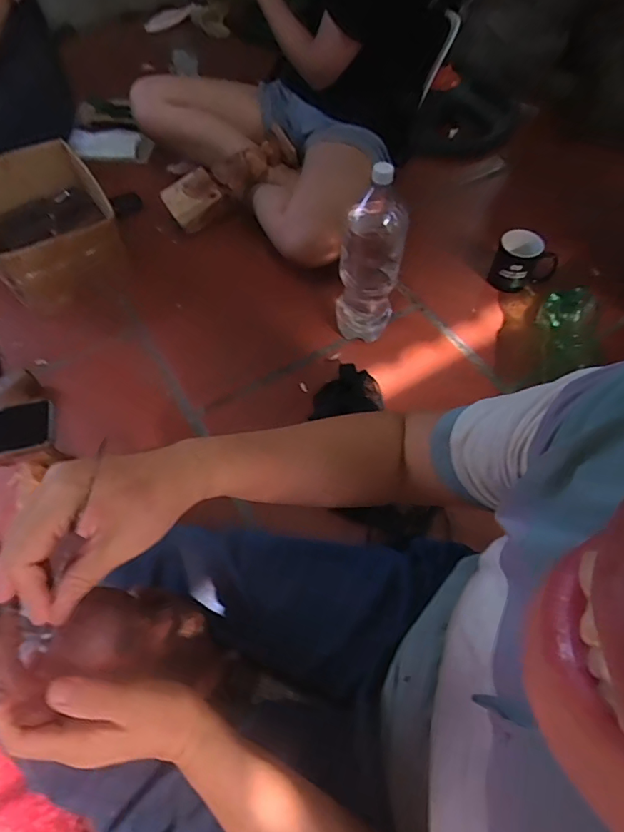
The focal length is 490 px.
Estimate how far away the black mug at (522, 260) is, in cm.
101.4
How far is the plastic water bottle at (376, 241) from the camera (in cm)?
85.4
